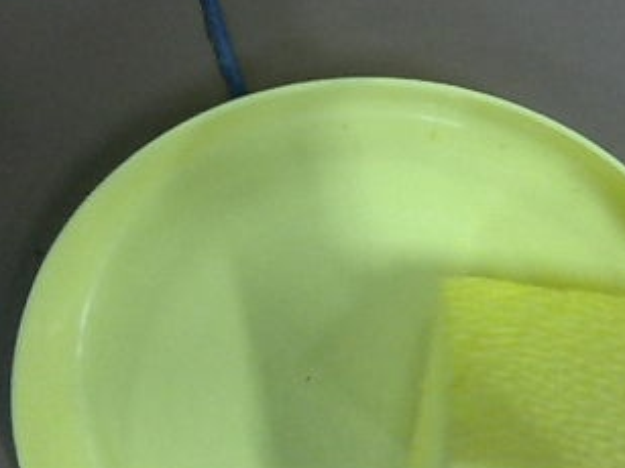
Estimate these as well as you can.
the point at column 21, row 25 z distance from camera (centimetres) = 24
distance the point at column 247, row 395 to the point at column 210, row 375 (centimetres) = 1
estimated depth of the point at column 90, row 112 (centimetres) = 25
the point at column 167, row 17 z distance from camera (centimetres) = 24
depth at the point at column 62, row 375 (centimetres) = 26
viewer distance to the point at column 210, row 375 (centimetres) = 26
viewer distance to the point at column 247, row 395 (centimetres) = 26
the point at column 21, row 25 distance from the point at column 90, row 112 (centimetres) = 3
